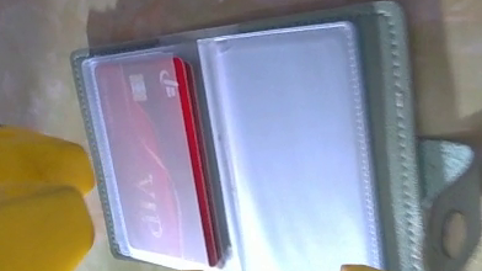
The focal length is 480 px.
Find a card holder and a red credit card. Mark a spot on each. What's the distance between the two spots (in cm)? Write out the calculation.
Card holder: at (262, 163), depth ≈ 16.8 cm
Red credit card: at (146, 96), depth ≈ 19.5 cm
Offset in the image plane ≈ 5.3 cm
Depth offset = 19.5 - 16.8 = 2.7 cm
Straight-line distance = √(offset in the image plane² + depth offset²) = √(5.3² + 2.7²) = 5.9 cm
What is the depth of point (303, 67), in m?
0.151
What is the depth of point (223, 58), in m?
0.170
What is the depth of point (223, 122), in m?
0.175
